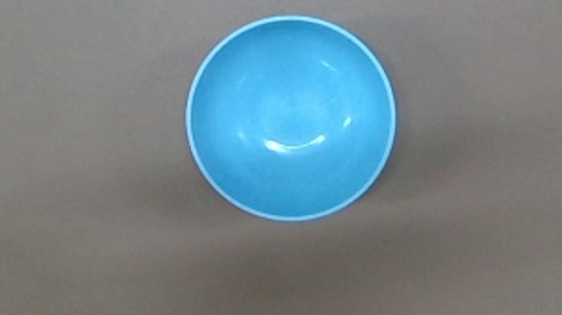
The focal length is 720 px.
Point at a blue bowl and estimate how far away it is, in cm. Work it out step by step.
Location: (292, 112)
Edges: (186, 118), (394, 118)
Span in the image = 394 - 186 = 208 px
Actual span ~ 13.4 cm
Distance = focal length * actual span / span in the image = 720 * 13.4 / 208 = 46.4 cm
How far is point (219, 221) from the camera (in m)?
0.529
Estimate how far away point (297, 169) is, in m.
0.499
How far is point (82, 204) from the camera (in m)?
0.526
